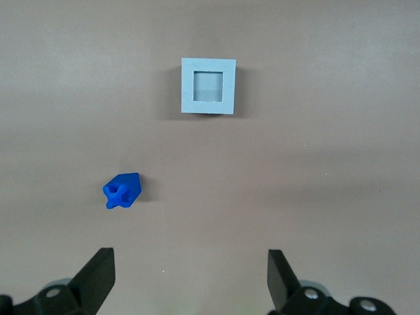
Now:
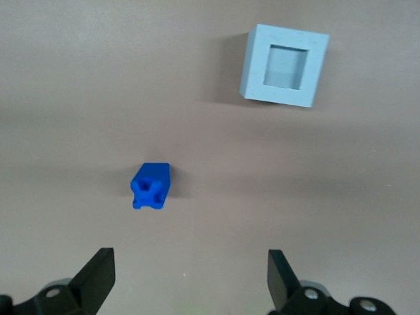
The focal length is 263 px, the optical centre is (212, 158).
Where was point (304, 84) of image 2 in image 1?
[224, 97]
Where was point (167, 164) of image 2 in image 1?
[137, 174]
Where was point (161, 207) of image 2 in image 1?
[129, 206]
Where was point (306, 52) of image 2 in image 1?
[222, 73]
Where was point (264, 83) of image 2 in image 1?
[194, 99]
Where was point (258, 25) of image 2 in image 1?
[182, 58]
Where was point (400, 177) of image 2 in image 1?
[334, 166]
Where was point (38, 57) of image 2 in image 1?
[30, 99]
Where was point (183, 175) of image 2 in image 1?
[151, 182]
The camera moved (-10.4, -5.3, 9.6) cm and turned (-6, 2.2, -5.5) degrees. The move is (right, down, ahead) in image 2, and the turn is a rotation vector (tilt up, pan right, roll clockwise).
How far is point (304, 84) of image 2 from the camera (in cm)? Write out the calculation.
Match in image 1: (224, 97)
Lens distortion: small
With the camera's turn undone = (224, 97) rotated by (6, -2.2, 5.5) degrees = (221, 68)
Shift in x = 221 - 304 = -83 px
Pixels from centre = 221 - 212 = 9 px
Depth = (focal length * move right - pixels from centre * move ahead) / shift = (263 * (-10.4) - 9 * 9.6) / (-83) = (-2735.2 - 86.4) / (-83) = -2821.6 / (-83) = 34.0 cm
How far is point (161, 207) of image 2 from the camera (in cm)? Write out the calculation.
Match in image 1: (129, 206)
Lens distortion: small
With the camera's turn undone = (129, 206) rotated by (6, -2.2, 5.5) degrees = (116, 170)
Shift in x = 116 - 161 = -45 px
Pixels from centre = 116 - 212 = -96 px
Depth = (focal length * move right - pixels from centre * move ahead) / shift = (263 * (-10.4) - (-96) * 9.6) / (-45) = (-2735.2 - (-921.6)) / (-45) = -1813.6 / (-45) = 40.3 cm
